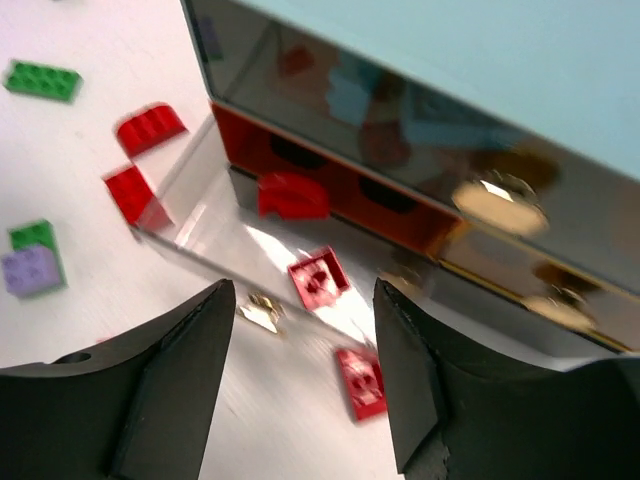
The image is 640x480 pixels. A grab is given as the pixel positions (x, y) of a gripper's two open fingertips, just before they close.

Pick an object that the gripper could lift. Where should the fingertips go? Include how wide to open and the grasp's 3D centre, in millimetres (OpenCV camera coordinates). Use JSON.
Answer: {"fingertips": [[241, 340], [273, 282]], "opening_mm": 42, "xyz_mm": [-40, 42, 253]}

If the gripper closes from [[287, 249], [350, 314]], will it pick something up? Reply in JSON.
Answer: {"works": true}

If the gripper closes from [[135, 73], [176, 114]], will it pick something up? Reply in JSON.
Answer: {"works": false, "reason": "finger_hits_object"}

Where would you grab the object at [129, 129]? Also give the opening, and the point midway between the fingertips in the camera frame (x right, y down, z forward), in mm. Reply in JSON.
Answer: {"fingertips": [[109, 145], [191, 117]], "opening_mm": 84, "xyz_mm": [-167, -113, 384]}

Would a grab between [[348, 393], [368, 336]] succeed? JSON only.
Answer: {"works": false, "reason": "finger_hits_object"}

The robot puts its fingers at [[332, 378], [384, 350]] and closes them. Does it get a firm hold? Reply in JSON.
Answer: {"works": true}

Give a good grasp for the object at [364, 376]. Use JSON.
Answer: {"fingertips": [[328, 377], [387, 351]]}

